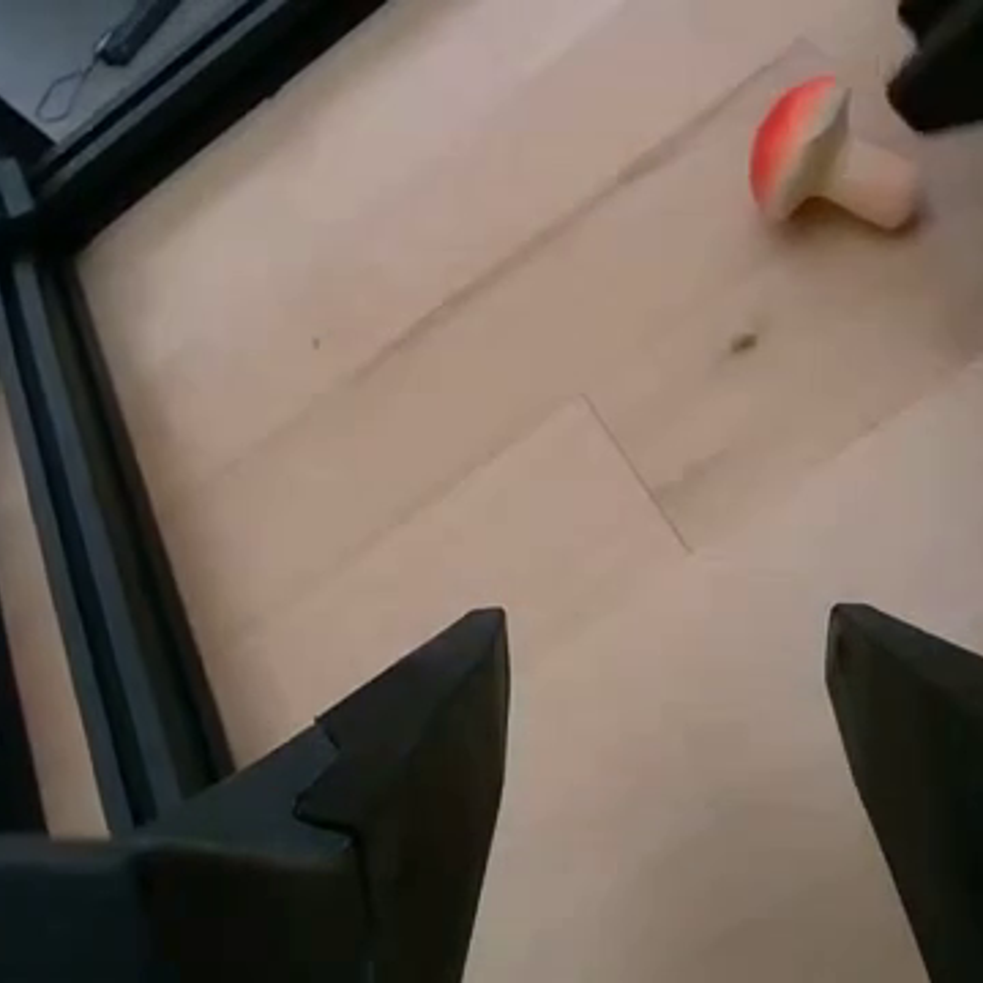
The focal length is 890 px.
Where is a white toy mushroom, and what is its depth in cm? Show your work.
Pixel: (812, 162)
Edges: (755, 145), (899, 155)
Span in pixels = sqrt((899 - 755)^2 + (155 - 145)^2) = 144 px
Actual span ≈ 3.1 cm
Depth = focal length * actual span / span in pixels = 890 * 3.1 / 144 = 19.2 cm
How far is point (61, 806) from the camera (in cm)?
21.8
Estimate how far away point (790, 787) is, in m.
0.161
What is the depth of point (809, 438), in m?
0.181
